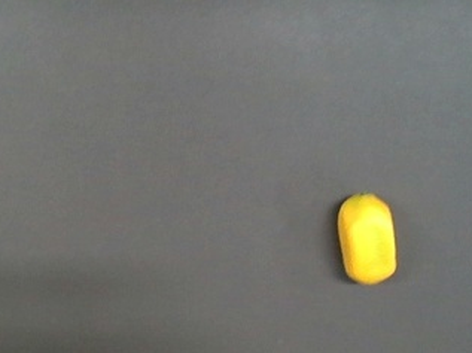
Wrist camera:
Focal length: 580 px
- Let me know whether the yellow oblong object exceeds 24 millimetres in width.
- Yes
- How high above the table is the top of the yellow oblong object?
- 44 millimetres
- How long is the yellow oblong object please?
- 80 millimetres
